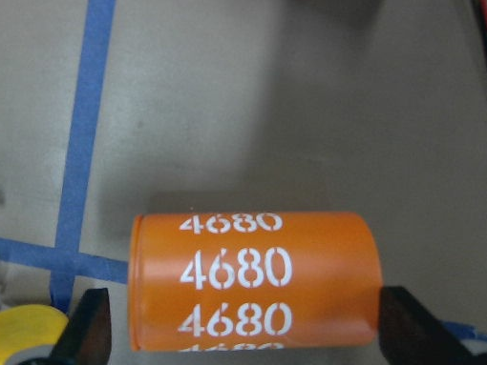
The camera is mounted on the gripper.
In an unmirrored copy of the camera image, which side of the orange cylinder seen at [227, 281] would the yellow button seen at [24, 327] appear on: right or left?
left
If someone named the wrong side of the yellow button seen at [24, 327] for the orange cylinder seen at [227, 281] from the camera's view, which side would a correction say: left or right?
right
